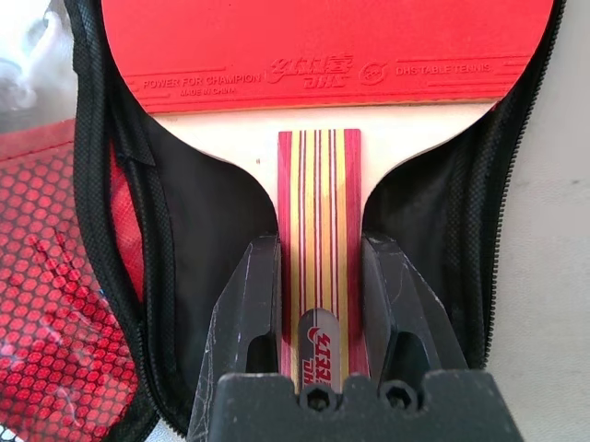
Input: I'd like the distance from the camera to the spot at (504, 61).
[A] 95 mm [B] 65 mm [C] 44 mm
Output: A
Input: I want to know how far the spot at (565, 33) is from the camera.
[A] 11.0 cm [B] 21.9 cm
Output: A
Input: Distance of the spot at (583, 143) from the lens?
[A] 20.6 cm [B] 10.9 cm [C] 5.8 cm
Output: B
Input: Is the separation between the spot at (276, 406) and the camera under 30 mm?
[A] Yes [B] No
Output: B
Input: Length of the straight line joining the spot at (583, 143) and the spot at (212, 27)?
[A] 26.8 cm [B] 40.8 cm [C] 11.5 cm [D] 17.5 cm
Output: C
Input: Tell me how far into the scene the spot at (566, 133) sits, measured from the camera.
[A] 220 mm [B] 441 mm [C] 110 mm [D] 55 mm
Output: C
